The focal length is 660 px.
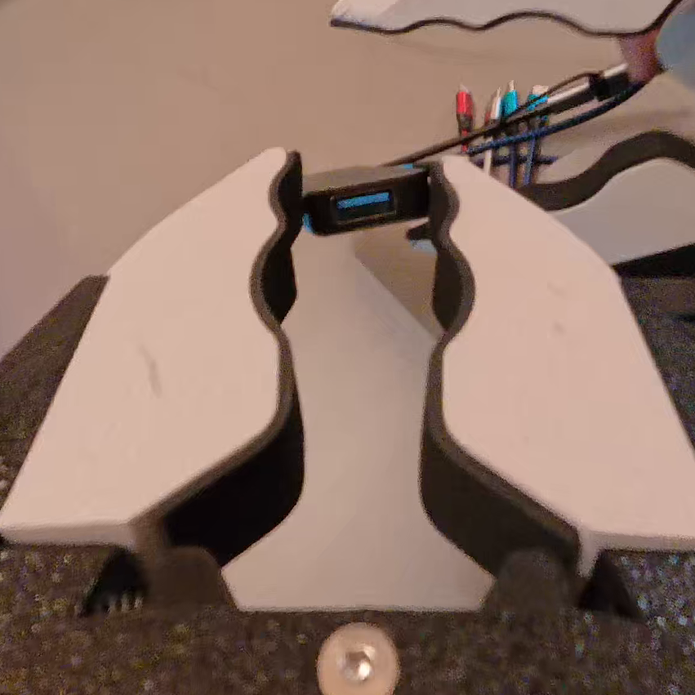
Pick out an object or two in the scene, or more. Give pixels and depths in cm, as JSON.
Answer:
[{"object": "desk", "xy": [173, 27], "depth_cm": 36.0}, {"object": "black hub", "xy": [364, 199], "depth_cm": 12.5}]

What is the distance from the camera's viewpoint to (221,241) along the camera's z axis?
0.099 meters

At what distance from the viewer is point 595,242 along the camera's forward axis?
17.7cm

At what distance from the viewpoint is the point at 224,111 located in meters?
0.333

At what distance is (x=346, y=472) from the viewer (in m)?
0.266

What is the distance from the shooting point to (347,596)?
0.254m

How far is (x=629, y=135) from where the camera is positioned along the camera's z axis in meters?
0.280

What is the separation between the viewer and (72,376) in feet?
0.264
